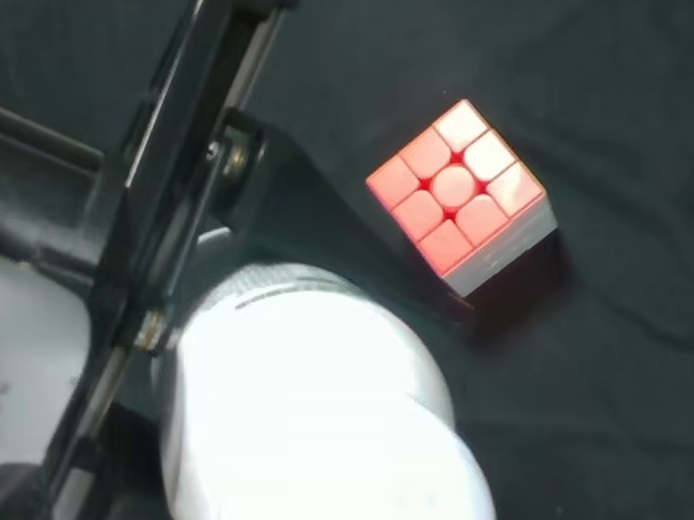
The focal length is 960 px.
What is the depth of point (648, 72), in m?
0.46
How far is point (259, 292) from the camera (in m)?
0.18
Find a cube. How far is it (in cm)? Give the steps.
Pixel: (469, 204)
Opposite edges: (412, 241), (516, 158)
Apparent size = √((516 - 412)² + (241 - 158)²) = 133 px
Actual size ≈ 5.6 cm
Depth = focal length × actual size / apparent size = 960 × 5.6 / 133 = 40.4 cm
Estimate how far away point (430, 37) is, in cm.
48.5
